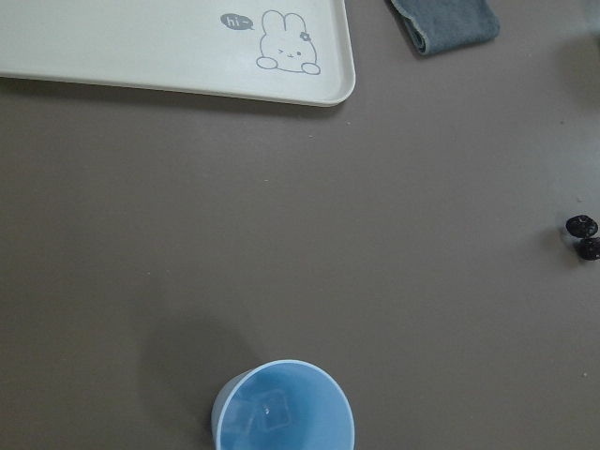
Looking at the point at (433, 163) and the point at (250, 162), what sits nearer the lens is the point at (250, 162).
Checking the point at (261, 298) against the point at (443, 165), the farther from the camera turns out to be the point at (443, 165).
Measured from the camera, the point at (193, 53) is 35.9 centimetres away.
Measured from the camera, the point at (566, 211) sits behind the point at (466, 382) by 9.6 centimetres.
